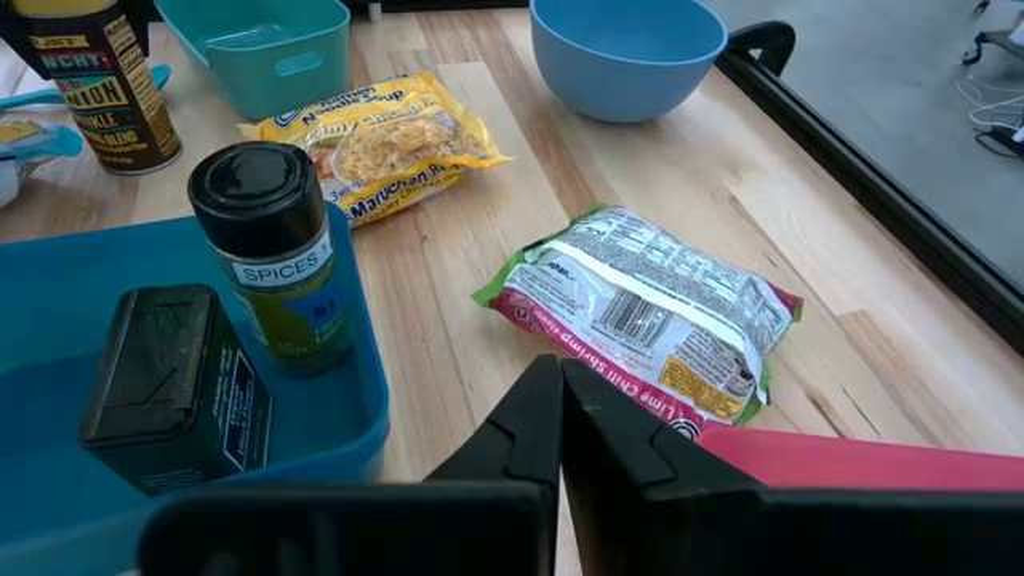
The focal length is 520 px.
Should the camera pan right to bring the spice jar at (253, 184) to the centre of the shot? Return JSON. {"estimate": "no"}
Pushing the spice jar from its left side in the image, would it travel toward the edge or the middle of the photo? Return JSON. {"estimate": "the middle"}
